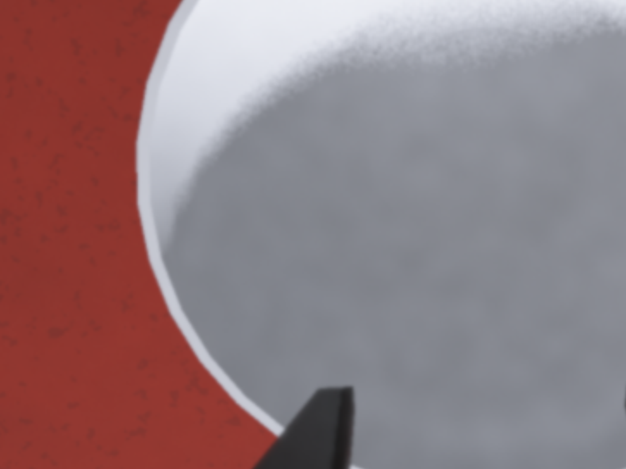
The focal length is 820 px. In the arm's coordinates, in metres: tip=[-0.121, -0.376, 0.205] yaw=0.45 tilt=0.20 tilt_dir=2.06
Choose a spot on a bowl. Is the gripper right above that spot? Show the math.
Bowl: at (502, 152)
Going straight down, the gripper lands at: (459, 161)
Error right in the picture ≈ 0.012 m
Error up in the picture ≈ 0.003 m
Picture right, in the arm's axes = (cos(yaw), sin(yaw)) = (cos(0.45), sin(0.45)) = (0.900, 0.435)
Picture up, in the arm's axes = (-sin(yaw), cos(yaw)) = (-0.435, 0.900)
Move = error right * picture right + error up * picture up = 0.012 * (0.900, 0.435) + 0.003 * (-0.435, 0.900) = (0.009, 0.008) m
Target = tip + move = (-0.121, -0.376) + (0.009, 0.008) = (-0.112, -0.368) m
Distance to move = sqrt(0.009^2 + 0.008^2) = 0.012 m
Lined up (within 0.02 m)? 0.012 < 0.02, so yes
